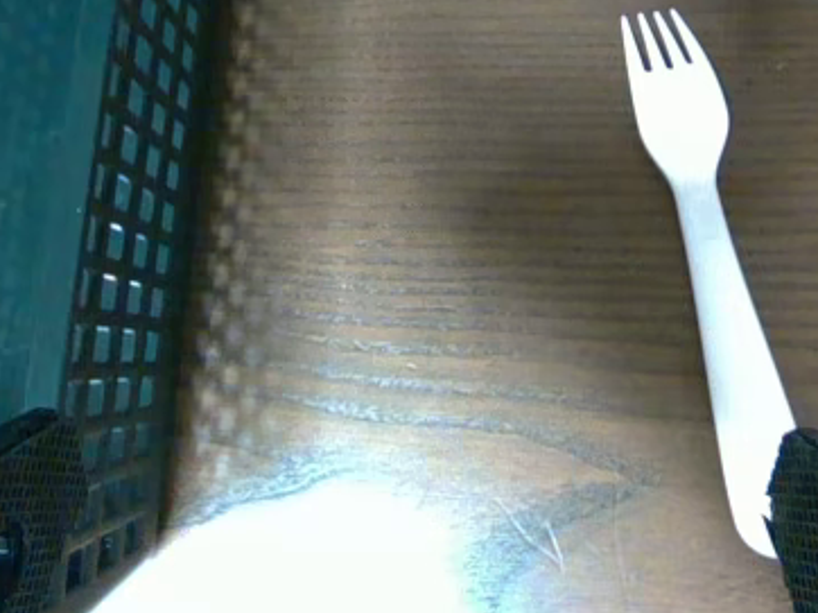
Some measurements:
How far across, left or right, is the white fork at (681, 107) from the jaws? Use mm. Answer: 75mm right
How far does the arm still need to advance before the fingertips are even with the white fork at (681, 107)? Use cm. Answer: 13.6cm
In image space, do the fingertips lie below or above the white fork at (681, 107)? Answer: below
